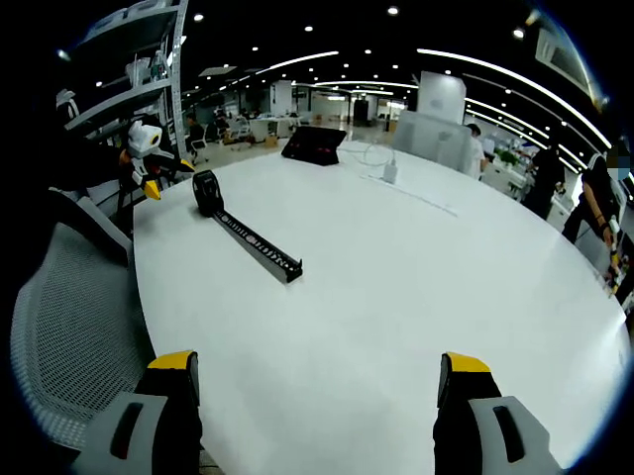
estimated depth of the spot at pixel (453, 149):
84.2 centimetres
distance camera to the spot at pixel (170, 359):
7.7 centimetres
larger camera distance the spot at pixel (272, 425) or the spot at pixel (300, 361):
the spot at pixel (300, 361)
